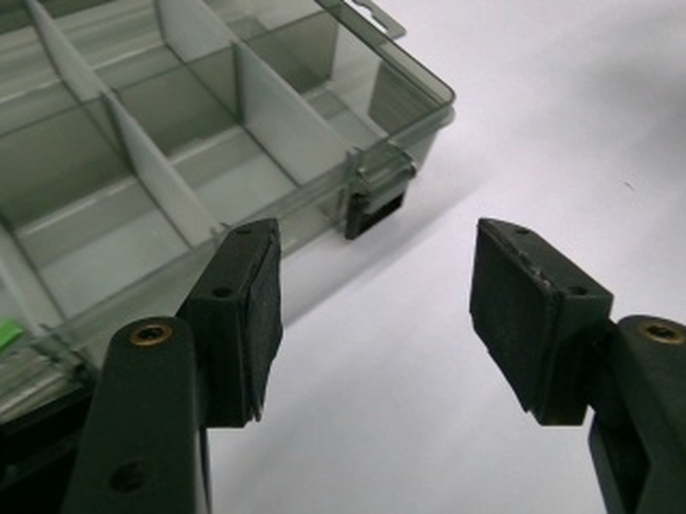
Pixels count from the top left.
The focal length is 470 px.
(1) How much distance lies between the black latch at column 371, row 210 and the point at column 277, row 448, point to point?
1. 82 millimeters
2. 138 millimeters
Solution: 1
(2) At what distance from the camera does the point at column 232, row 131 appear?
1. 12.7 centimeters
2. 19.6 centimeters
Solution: 2
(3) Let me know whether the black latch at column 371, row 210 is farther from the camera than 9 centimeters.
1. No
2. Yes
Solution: 2
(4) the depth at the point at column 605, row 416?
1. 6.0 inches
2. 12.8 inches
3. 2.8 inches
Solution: 3
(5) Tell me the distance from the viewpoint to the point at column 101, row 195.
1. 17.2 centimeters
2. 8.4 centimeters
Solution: 1
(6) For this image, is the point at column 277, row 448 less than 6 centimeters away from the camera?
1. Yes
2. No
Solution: 2
